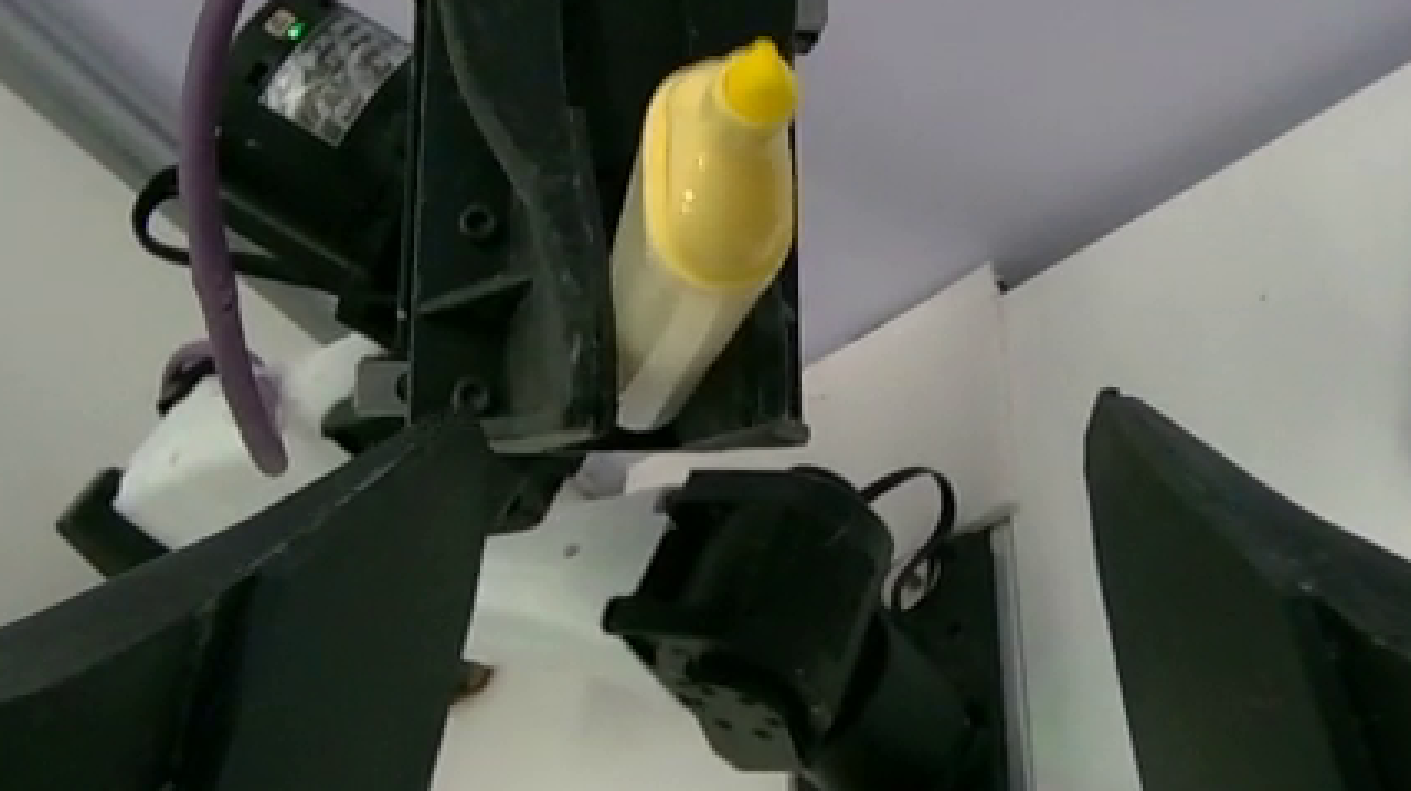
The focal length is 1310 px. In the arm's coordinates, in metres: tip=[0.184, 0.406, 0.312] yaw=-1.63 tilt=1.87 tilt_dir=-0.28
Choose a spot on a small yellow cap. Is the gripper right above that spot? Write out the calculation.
Small yellow cap: at (753, 74)
Where the gripper would land: (785, 433)
Error right in the picture: about 0.027 m (measured in the arm's xy plane; from this camera angle, the point appears left of the landing spot)
Error up in the picture: about -0.008 m (measured in the arm's xy plane; from this camera angle, the point appears above the landing spot)
Picture right, in the arm's axes = (cos(yaw), sin(yaw)) = (cos(-1.63), sin(-1.63)) = (-0.059, -0.998)
Picture up, in the arm's axes = (-sin(yaw), cos(yaw)) = (0.998, -0.059)
Move = error right * picture right + error up * picture up = 0.027 * (-0.059, -0.998) + (-0.008) * (0.998, -0.059) = (-0.010, -0.026) m
New position = tip + move = (0.184, 0.406) + (-0.010, -0.026) = (0.174, 0.380) m
Distance to move = sqrt((-0.010)^2 + (-0.026)^2) = 0.028 m
Lined up (within 0.02 m)? 0.028 >= 0.02, so no
